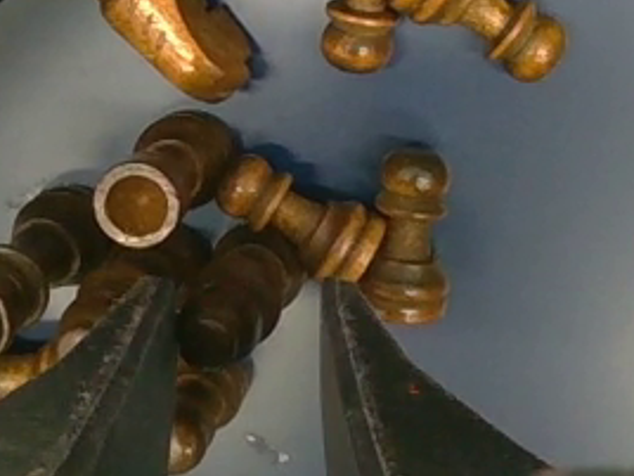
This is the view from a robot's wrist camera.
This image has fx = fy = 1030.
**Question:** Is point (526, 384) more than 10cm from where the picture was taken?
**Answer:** yes

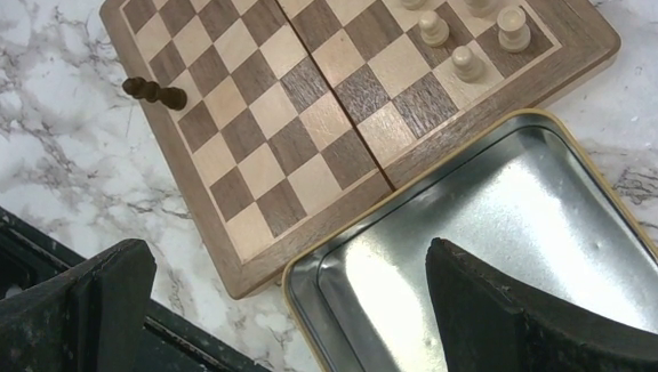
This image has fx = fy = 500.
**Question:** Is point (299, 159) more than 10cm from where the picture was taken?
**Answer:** yes

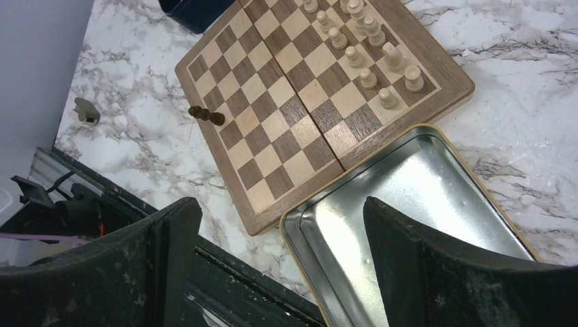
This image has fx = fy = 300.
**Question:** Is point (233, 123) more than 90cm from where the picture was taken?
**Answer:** no

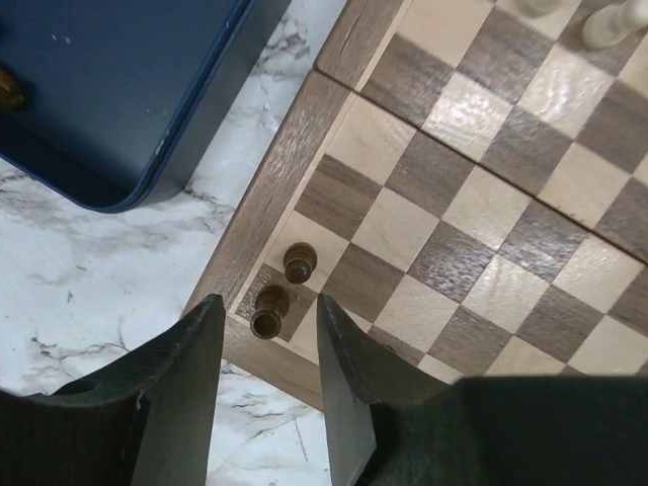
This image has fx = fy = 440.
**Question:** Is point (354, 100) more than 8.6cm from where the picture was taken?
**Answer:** yes

